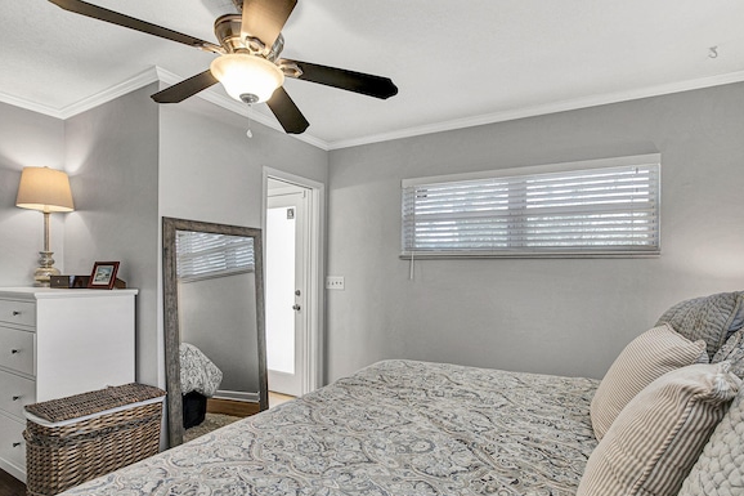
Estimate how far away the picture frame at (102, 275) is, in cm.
257.4
